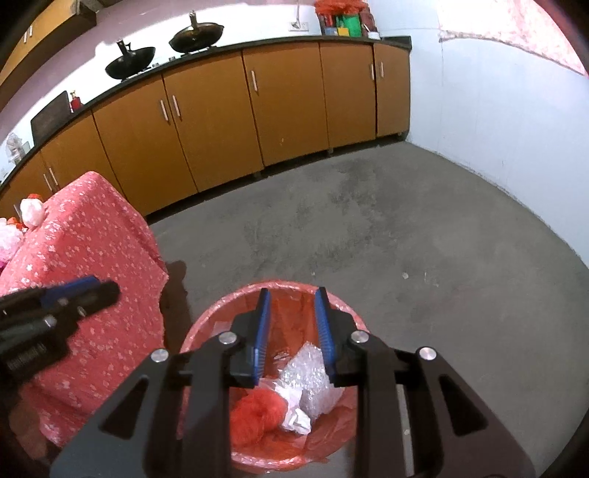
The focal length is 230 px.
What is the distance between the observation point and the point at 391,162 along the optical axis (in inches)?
47.66

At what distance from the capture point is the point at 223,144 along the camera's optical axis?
3.306ft

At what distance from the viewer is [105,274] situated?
0.30 m

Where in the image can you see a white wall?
[497, 121]

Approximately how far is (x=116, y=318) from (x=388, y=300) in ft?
2.13

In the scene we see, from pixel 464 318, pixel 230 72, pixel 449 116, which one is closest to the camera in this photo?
pixel 464 318

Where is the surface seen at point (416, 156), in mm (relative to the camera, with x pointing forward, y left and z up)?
(1265, -816, 558)

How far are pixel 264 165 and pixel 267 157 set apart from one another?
0.151 ft

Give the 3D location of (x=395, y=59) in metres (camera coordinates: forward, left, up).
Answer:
(1.017, -0.682, 1.203)

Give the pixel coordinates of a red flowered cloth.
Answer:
(95, 250)

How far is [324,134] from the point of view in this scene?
1205 millimetres

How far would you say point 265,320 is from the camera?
0.311 ft

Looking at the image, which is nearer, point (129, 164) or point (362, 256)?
point (362, 256)

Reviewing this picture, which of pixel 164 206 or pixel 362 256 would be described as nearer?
pixel 362 256

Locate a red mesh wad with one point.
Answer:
(257,415)

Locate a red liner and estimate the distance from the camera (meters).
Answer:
[217,312], 0.327 meters

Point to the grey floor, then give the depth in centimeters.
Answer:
(368, 220), 85.2 centimeters

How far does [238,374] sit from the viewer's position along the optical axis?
0.06 m

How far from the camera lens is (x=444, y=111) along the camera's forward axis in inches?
41.73

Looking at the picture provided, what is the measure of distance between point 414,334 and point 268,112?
1114 millimetres

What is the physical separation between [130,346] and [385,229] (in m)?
0.85

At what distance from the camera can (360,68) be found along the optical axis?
39.43 inches
